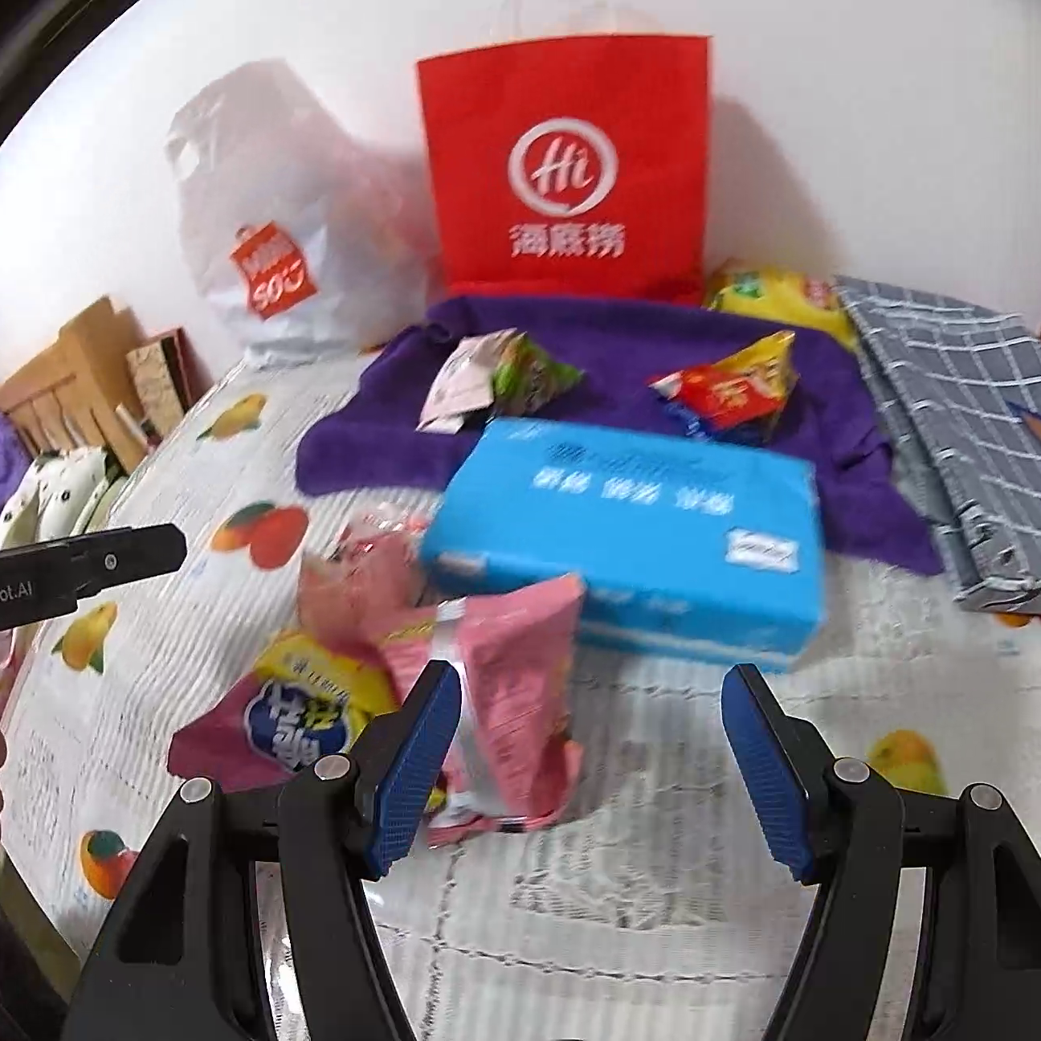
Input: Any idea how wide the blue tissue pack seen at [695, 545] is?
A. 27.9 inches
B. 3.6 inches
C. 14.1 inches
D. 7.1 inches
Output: B.
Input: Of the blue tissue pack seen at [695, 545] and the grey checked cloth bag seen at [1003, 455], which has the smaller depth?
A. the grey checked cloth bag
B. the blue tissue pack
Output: B.
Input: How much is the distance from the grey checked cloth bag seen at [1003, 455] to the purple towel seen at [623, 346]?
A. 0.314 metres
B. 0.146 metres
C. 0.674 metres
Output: A.
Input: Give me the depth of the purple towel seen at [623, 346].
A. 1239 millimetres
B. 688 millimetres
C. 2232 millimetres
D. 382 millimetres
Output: D.
